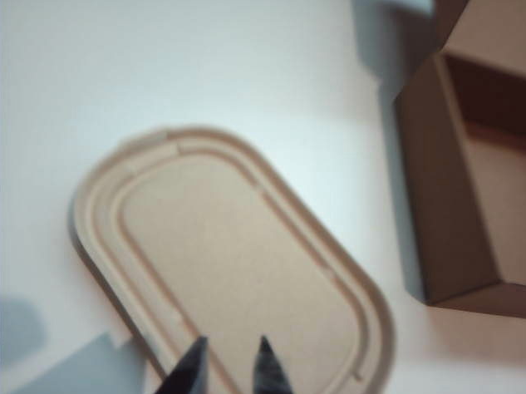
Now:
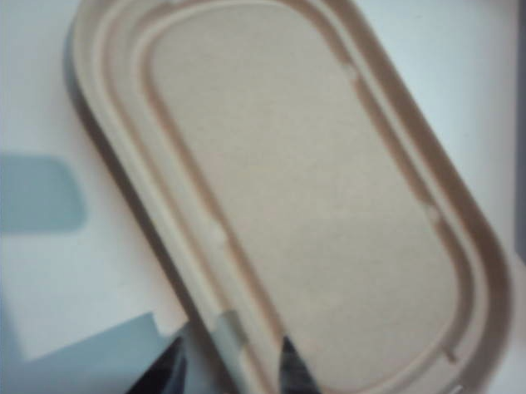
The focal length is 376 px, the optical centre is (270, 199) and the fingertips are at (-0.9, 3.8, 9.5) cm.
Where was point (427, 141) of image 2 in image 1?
[317, 225]
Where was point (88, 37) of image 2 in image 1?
[82, 206]
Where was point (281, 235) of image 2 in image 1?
[219, 308]
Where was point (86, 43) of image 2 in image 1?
[81, 209]
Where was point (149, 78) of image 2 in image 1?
[123, 222]
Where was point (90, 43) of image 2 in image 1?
[84, 209]
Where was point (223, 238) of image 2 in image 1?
[179, 318]
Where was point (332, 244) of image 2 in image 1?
[257, 308]
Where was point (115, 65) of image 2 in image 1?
[99, 218]
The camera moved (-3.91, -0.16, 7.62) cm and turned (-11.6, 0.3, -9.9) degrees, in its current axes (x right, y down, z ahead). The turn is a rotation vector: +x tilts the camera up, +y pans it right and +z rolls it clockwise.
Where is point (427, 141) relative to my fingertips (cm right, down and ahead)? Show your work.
Same point in image 1: (317, 225)
Lens distortion: small
Corrected for the turn = (317, 225) rotated by (11.6, -0.3, 9.9) degrees = (317, 157)
Shift in x = 317 - 427 = -110 px
Pixels from centre = 317 - 270 = 47 px
Depth = (focal length * move right - pixels from centre * move ahead) / shift = (376 * (-3.91) - 47 * 7.62) / (-110) = (-1470.16 - 358.14) / (-110) = -1828.3 / (-110) = 16.6 cm
Right of the camera = (x - centre x) * depth / focal length = (427 - 270) * 16.6 / 376 = 6.9 cm
Down from the camera = (y - centre y) * depth / focal length = (141 - 199) * 16.6 / 376 = -2.6 cm
From the fingertips = (right, down, depth) - fingertips = (6.9, -2.6, 16.6) - (-0.9, 3.8, 9.5) = (7.8, -6.4, 7.1) cm
Between the fingers? no
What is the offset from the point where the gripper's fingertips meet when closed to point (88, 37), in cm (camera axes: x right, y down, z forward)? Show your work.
Same point in image 1: (82, 206)
Lens distortion: small
Corrected for the turn = (82, 206) rotated by (11.6, -0.3, 9.9) degrees = (83, 95)
Shift in y = 95 - 37 = 58 px
Pixels from centre = 95 - 199 = -104 px
Depth = (focal length * move down - pixels from centre * move ahead) / shift = (376 * (-0.16) - (-104) * 7.62) / 58 = (-60.16 - (-792.48)) / 58 = 732.32 / 58 = 12.6 cm
Right of the camera = (x - centre x) * depth / focal length = (88 - 270) * 12.6 / 376 = -6.1 cm
Down from the camera = (y - centre y) * depth / focal length = (37 - 199) * 12.6 / 376 = -5.4 cm
From the fingertips = (right, down, depth) - fingertips = (-6.1, -5.4, 12.6) - (-0.9, 3.8, 9.5) = (-5.2, -9.2, 3.1) cm
Between the fingers? no
